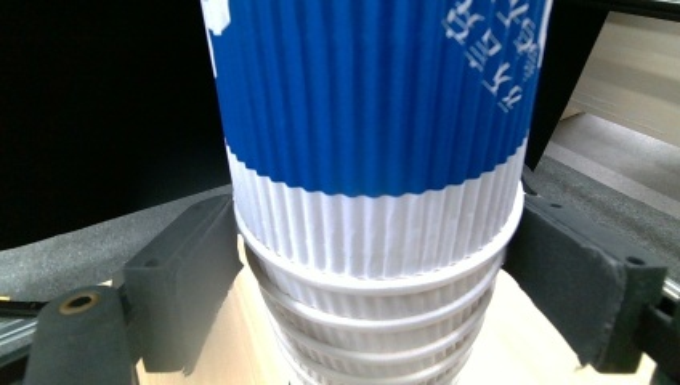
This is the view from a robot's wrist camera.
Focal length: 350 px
1. So how far away from us is the spot at <315, 352> in this picture? In millimetres, please. A rough figure will do. Return JSON.
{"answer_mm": 79}
2. The spot at <36, 16> or the spot at <538, 226>: which one is farther away from the camera? Return JSON.
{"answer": "spot at <36, 16>"}
3. How much distance separates the camera from the spot at <374, 350>? In millimetres, please. A rough figure will do. Return JSON.
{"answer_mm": 75}
4. Which has the larger depth value, the spot at <26, 109> or the spot at <183, 175>? Return JSON.
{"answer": "spot at <183, 175>"}
5. Camera-to-spot at <193, 130> range? In millimetres, please. A rough figure will do. Return JSON.
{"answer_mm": 1218}
